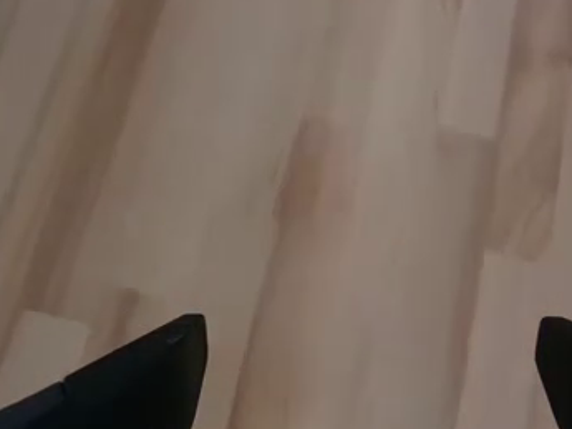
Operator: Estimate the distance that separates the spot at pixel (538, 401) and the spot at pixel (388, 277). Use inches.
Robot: 5.0 in
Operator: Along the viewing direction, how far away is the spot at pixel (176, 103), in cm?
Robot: 36.5 cm
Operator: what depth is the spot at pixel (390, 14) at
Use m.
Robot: 0.393 m
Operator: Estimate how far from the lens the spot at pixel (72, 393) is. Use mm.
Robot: 71 mm
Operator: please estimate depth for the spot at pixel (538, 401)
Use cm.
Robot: 32.9 cm
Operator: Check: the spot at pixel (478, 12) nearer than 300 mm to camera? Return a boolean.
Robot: False
